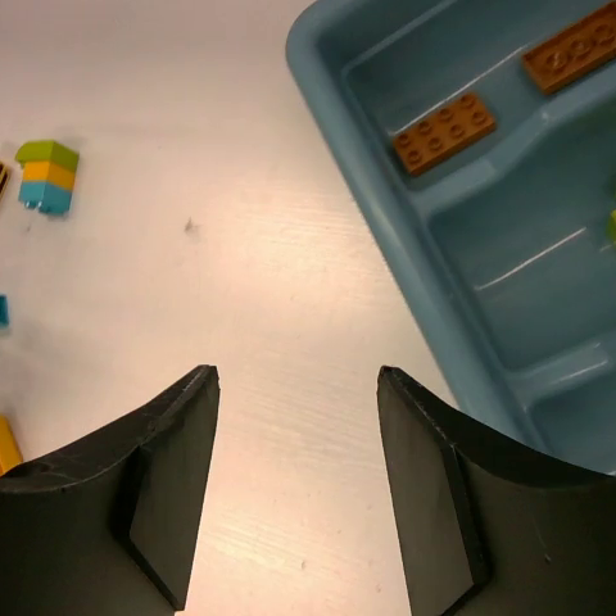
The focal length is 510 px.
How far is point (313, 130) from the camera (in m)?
0.397
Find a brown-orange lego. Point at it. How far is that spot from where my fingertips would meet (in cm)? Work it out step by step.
Where the fingertips would meet: at (296, 377), depth ≈ 14.9 cm
Brown-orange lego: at (463, 121), depth ≈ 33.8 cm
Ahead = object depth − fingertip depth = 33.8 − 14.9 = 18.9 cm
Right of the fingertips ≈ 11.3 cm
Down from the fingertips ≈ -14.5 cm
Straight-line distance = √(ahead² + right² + down²) = √(18.9² + 11.3² + (-14.5)²) = 26.4 cm
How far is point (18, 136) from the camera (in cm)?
52.3
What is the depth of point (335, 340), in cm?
36.5
